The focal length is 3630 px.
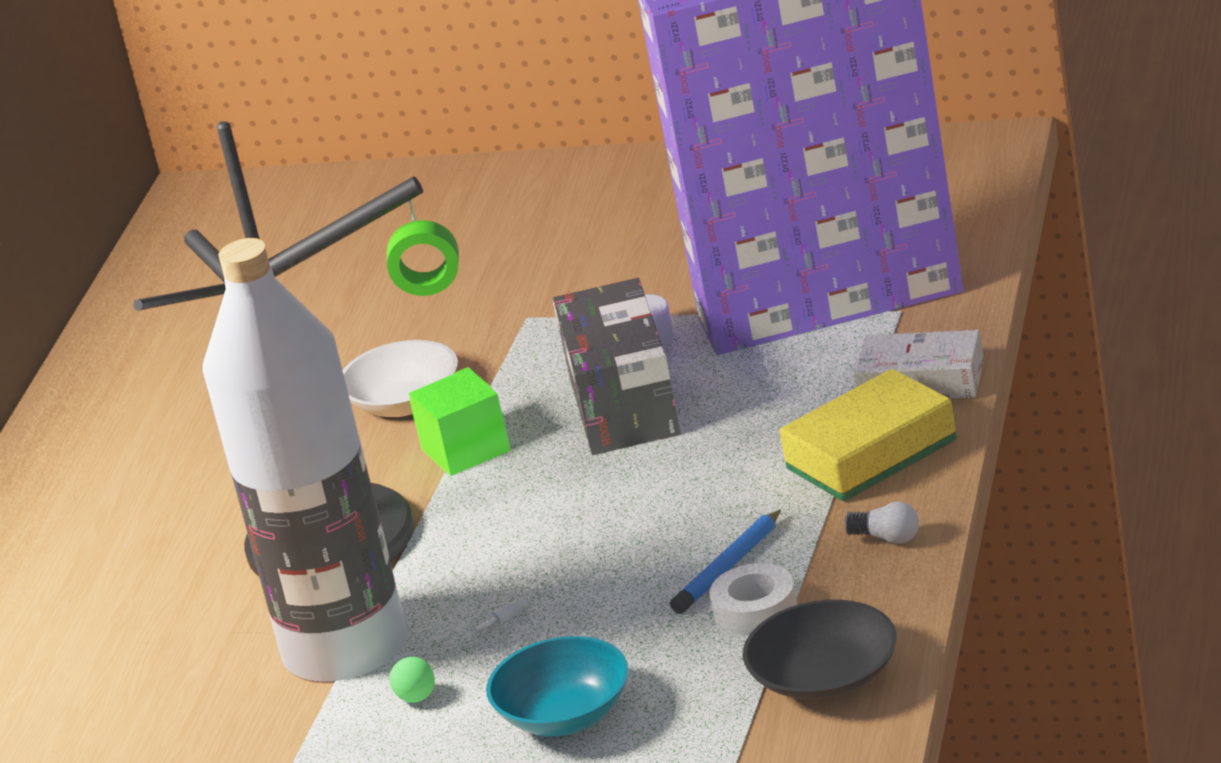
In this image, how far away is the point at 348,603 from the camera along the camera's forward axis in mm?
2416

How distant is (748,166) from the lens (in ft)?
8.70

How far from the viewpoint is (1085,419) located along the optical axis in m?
3.11

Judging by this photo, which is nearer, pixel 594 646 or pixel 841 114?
pixel 594 646

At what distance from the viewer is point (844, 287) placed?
2.72 meters

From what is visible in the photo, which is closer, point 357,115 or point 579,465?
point 579,465

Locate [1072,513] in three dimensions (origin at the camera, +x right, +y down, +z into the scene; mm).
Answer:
(403, 115, 3163)

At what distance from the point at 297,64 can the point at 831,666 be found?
945 millimetres

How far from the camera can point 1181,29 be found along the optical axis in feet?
15.02

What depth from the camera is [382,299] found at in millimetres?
2892

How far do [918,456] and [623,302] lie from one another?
0.27 m

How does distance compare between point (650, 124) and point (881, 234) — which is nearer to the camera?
point (881, 234)

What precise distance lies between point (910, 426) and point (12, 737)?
2.143 ft

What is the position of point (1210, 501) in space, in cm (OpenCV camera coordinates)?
(60.8, 12.1, 367.1)

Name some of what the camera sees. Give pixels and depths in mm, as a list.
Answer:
- bowl [819, 649]: 2370 mm

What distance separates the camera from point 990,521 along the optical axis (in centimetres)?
318.4

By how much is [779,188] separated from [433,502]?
34.4 centimetres

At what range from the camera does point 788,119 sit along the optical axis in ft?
8.66
